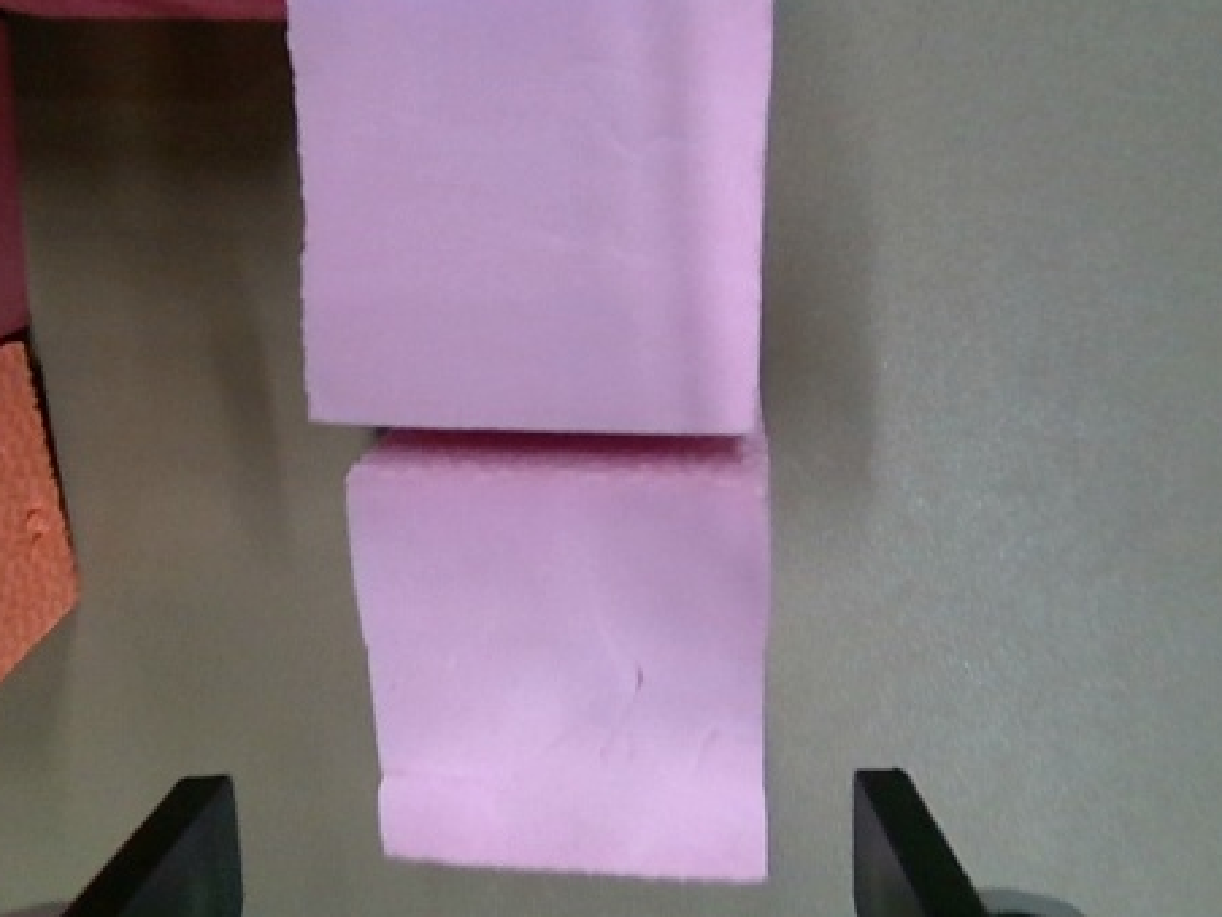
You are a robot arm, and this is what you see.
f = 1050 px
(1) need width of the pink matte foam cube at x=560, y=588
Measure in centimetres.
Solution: 5.8 centimetres
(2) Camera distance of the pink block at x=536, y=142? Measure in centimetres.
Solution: 13.3 centimetres
